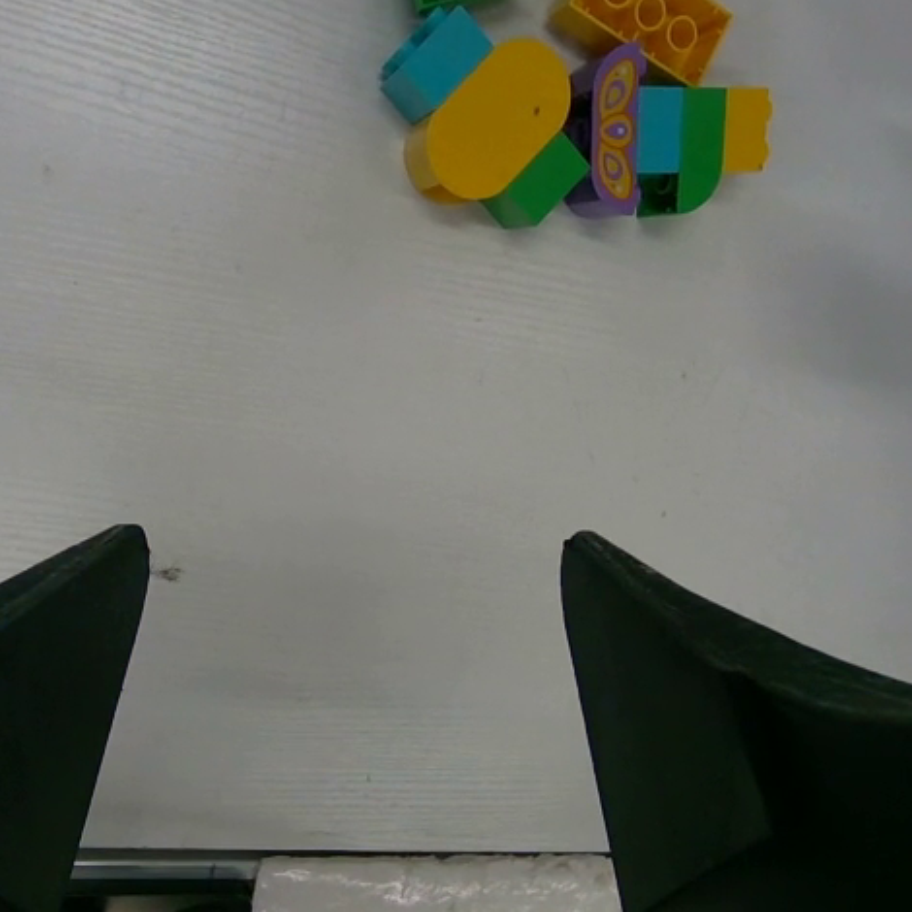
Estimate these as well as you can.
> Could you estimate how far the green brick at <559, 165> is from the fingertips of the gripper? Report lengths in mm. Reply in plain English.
Straight-line range from the fingertips to the green brick at <559, 165>: 199 millimeters.
